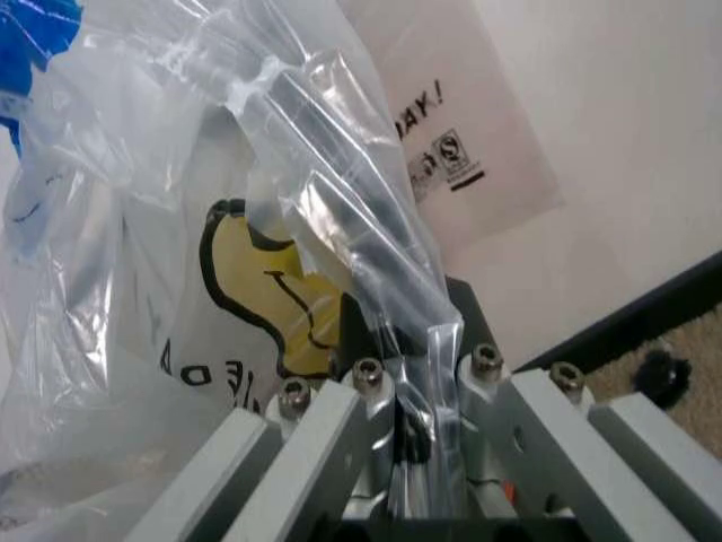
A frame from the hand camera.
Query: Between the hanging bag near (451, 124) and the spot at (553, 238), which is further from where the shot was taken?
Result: The spot at (553, 238)
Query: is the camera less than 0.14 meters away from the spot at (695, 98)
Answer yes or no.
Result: No
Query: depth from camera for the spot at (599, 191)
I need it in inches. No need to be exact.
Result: Roughly 14 inches
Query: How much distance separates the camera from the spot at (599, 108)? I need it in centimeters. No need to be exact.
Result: Roughly 32 centimeters
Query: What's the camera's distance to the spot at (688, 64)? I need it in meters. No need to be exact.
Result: Roughly 0.30 meters
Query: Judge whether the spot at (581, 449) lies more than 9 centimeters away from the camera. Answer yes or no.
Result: No
